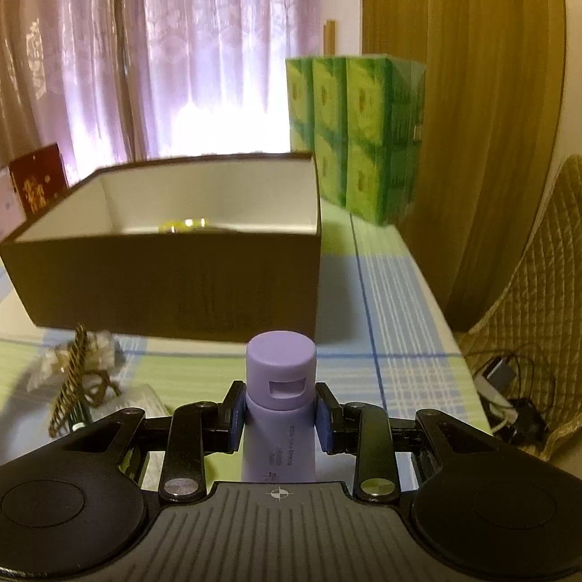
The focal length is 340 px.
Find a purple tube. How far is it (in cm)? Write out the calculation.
Position in the image: (280, 403)
Endpoints: (246, 406), (314, 407)
Size in pixels = sqrt((314 - 246)**2 + (407 - 406)**2) = 68 px
Physical size ~ 2.4 cm
Depth = focal length * physical size / size in pixels = 340 * 2.4 / 68 = 12.0 cm
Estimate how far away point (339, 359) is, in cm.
30.5
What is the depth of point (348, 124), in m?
0.450
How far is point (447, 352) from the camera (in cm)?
30.4
